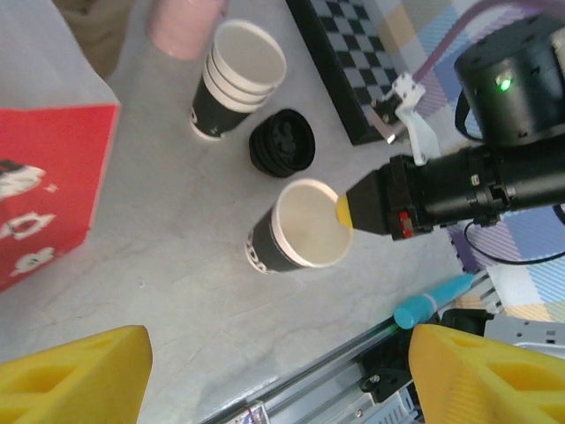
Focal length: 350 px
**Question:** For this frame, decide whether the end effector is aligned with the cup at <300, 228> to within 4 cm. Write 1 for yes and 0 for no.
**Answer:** 0

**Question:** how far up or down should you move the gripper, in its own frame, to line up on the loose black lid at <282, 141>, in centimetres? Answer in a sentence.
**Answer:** Move the gripper 5.4 cm down.

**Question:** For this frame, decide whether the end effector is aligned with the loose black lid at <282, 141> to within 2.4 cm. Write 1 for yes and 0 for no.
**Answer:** 0

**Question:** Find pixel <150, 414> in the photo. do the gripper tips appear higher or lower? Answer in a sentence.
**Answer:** The gripper tips are higher in the photo.

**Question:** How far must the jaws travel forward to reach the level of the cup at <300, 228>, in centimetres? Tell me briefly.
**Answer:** 25.3 cm forward.

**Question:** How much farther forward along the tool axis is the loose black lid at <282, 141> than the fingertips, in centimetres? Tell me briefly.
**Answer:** Close to 42.5 cm.

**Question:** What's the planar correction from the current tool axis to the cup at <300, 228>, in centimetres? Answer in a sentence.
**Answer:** It's 2.4 cm right and 10.2 cm down.

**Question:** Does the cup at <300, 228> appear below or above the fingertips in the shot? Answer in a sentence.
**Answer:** In the shot, the cup at <300, 228> is above the fingertips.

